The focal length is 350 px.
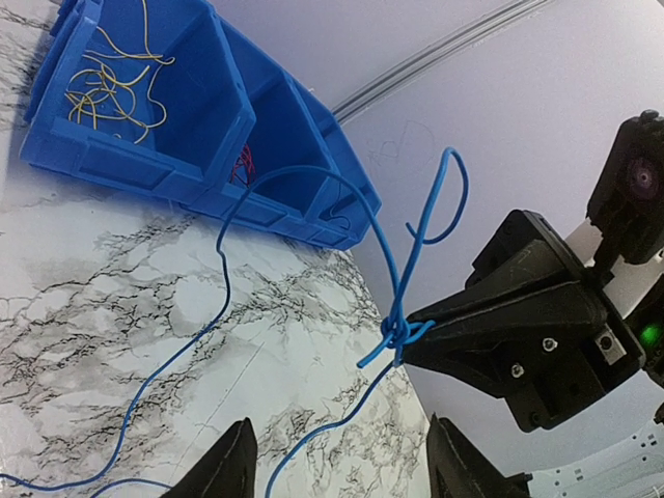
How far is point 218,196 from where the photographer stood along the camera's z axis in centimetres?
28.7

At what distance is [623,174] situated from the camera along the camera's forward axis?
97mm

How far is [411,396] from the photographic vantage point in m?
0.548

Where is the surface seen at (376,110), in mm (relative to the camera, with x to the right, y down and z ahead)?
(82, -317, 718)

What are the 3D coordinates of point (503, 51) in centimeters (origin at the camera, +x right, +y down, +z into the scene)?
(35.1, -43.4, 60.1)

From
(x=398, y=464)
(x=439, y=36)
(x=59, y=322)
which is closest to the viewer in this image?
(x=59, y=322)

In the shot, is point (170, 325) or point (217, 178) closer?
point (170, 325)

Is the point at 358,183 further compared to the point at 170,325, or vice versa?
the point at 358,183

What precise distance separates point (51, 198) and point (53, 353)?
111 millimetres

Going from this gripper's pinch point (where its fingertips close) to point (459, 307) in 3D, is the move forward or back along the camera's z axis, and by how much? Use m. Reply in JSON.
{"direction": "forward", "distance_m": 0.025}

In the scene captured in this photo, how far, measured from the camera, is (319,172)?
39.3cm

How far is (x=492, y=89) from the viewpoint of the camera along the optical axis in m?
0.610

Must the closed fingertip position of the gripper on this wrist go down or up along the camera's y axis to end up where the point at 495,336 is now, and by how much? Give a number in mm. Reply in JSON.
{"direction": "up", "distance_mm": 24}

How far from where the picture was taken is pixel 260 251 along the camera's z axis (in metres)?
0.395

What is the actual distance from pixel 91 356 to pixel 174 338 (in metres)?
0.070

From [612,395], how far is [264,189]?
68.1 cm

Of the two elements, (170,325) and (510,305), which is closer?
(510,305)

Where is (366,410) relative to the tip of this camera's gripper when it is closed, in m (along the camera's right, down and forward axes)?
(0.034, 0.141, 0.318)

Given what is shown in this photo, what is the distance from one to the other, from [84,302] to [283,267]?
10.10 inches

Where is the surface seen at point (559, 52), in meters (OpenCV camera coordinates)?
(0.463, -0.425, 0.546)

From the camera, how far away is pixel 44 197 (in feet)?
0.597

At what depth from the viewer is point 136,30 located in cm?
28.6

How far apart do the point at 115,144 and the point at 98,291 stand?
0.098 metres

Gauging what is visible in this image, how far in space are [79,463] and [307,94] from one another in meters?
0.540

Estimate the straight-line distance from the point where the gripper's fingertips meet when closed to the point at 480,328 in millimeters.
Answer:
59

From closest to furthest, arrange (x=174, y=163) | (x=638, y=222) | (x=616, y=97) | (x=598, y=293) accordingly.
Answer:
(x=638, y=222), (x=598, y=293), (x=174, y=163), (x=616, y=97)

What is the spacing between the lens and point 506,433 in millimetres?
545
